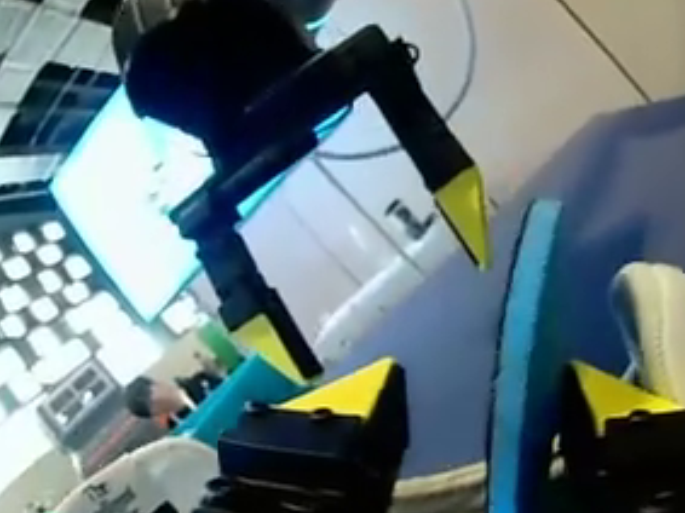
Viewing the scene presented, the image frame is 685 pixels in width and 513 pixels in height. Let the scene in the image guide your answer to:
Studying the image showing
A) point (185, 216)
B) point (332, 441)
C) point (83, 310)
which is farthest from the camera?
point (83, 310)

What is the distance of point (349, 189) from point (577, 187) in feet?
5.570

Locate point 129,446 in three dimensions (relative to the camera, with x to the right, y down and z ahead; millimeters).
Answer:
(-1370, 1186, 2834)

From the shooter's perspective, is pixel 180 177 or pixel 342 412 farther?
pixel 180 177

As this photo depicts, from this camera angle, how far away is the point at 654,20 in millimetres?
1741

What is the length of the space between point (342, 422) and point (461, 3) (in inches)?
86.88

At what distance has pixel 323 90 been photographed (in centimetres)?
21.1

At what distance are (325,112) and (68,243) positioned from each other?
26.105ft

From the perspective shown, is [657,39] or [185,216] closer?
[185,216]

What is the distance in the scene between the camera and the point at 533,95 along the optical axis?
1986mm

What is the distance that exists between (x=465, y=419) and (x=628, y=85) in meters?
2.039

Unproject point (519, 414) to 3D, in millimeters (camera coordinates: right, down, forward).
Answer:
(31, 30, 87)

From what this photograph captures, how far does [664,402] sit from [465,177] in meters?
0.122

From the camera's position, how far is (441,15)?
6.516ft

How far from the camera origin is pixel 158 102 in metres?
0.189

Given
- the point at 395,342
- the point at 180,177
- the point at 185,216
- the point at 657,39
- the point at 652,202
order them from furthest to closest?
1. the point at 657,39
2. the point at 180,177
3. the point at 395,342
4. the point at 652,202
5. the point at 185,216

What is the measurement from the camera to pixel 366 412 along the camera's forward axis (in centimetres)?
9.4

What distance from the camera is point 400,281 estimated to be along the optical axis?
1949mm

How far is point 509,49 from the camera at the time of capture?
195.0cm

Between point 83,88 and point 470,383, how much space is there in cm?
731.7

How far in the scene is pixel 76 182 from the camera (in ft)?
5.466

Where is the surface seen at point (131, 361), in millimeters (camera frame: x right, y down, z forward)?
(-2837, 1442, 6308)

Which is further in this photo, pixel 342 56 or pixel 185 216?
pixel 185 216
